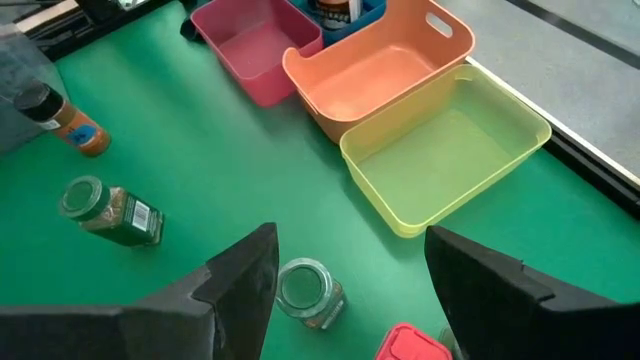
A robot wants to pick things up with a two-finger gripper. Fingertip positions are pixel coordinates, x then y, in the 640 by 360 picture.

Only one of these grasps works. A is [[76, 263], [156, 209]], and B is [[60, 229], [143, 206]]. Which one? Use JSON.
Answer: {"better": "B", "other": "misses"}

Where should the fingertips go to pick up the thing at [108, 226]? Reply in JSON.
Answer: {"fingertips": [[64, 234], [140, 182]]}

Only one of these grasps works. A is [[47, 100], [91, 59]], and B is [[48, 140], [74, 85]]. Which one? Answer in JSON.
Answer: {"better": "B", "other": "finger_hits_object"}

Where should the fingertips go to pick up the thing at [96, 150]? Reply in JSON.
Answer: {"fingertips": [[31, 131], [74, 95]]}

